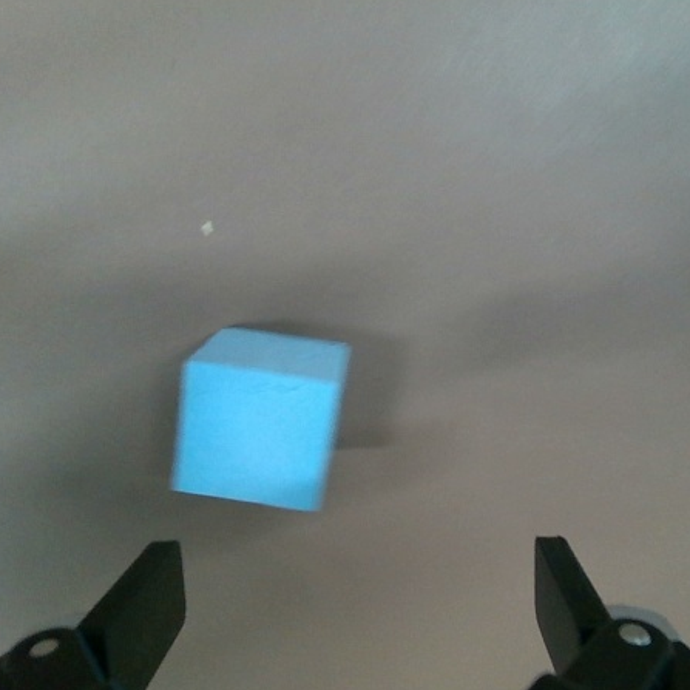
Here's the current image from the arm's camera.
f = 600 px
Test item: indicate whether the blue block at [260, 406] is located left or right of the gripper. left
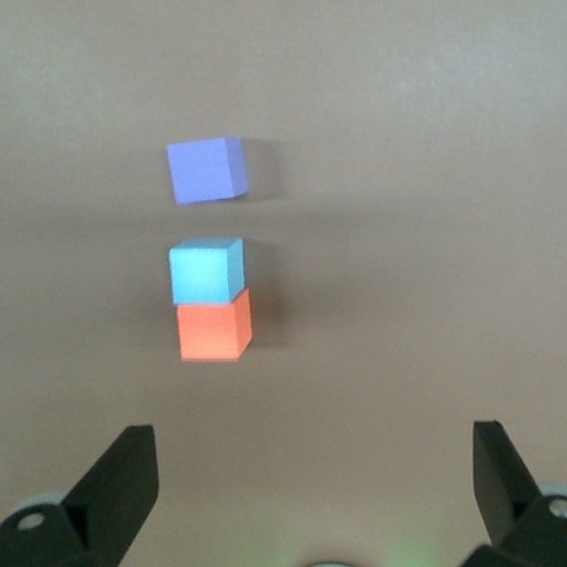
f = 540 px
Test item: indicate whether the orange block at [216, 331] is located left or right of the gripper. left
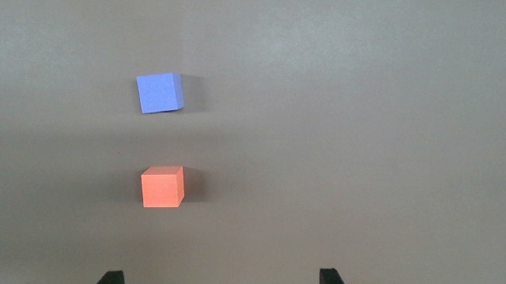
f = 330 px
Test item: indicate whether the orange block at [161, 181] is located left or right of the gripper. left
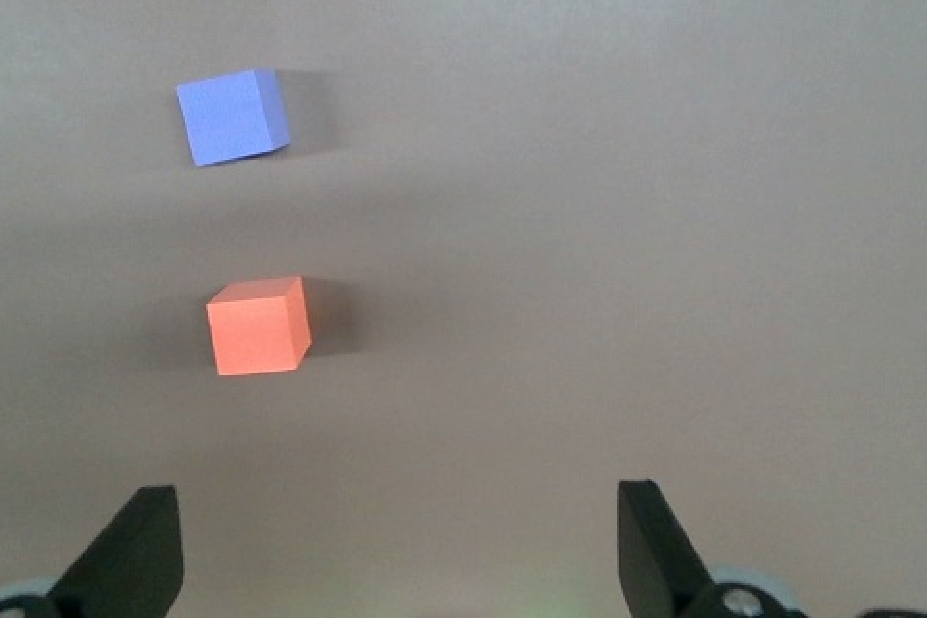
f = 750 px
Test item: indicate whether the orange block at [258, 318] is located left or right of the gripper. left
